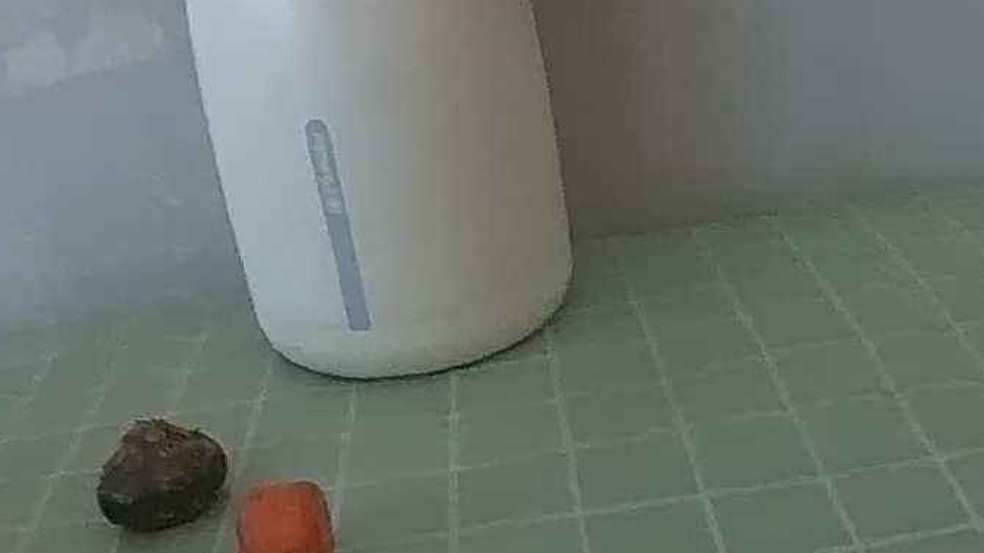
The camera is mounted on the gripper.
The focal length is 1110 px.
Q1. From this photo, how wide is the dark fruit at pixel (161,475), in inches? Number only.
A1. 1.5

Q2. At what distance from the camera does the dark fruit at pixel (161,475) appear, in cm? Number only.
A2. 34.6

